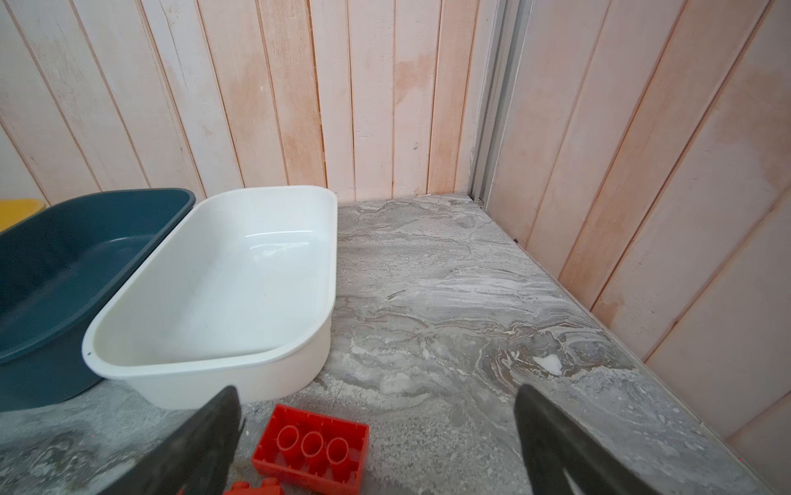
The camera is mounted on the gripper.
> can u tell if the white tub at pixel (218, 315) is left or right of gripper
left
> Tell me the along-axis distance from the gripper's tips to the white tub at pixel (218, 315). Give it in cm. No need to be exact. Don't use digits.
sixteen centimetres
